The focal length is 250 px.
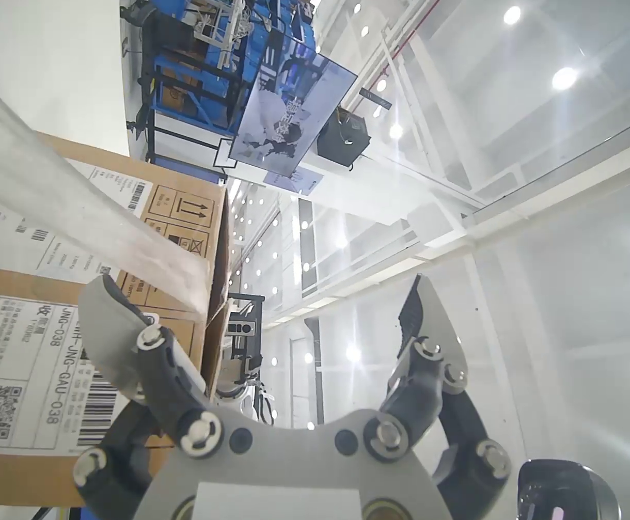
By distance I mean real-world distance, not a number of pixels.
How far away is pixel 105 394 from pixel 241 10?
3353 mm

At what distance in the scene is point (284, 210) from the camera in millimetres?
6049

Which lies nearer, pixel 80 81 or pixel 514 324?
pixel 80 81

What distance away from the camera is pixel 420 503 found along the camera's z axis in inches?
1.94

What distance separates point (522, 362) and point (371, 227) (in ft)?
11.496

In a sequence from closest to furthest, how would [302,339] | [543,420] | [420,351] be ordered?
[420,351]
[543,420]
[302,339]

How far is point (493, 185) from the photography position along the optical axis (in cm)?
394.0

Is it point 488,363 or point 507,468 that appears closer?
point 507,468

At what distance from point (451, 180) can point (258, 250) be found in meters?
4.547

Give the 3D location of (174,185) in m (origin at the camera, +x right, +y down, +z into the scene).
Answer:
(-0.118, -0.063, 0.198)

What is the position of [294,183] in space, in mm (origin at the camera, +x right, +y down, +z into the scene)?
(-335, -1255, 4052)

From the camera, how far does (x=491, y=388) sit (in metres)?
3.987

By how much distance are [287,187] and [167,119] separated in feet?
6.287

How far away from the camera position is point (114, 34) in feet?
4.874

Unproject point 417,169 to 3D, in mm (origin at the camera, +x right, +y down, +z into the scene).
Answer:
(1777, -1577, 4430)

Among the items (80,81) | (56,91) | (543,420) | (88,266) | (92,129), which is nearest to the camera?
(88,266)

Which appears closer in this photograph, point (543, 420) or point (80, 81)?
point (80, 81)

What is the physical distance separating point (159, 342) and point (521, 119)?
4903 millimetres

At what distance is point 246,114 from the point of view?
242.6 cm

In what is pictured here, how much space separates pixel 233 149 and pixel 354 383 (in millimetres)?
4674

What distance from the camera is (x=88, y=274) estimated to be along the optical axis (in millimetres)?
137

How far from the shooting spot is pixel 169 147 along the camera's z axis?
10.736ft

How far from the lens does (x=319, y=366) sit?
213.14 inches
